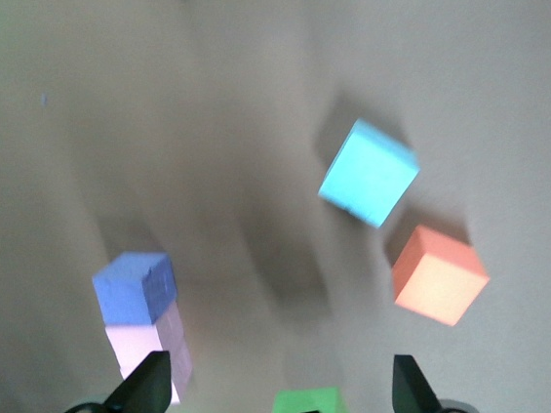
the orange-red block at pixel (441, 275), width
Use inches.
Approximately 3.2 inches.
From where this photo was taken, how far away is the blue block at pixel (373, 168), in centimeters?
30.5 centimeters from the camera.
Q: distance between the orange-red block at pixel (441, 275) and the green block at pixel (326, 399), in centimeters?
My estimate is 14.6 centimeters.
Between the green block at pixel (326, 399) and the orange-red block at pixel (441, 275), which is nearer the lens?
I'd say the green block.
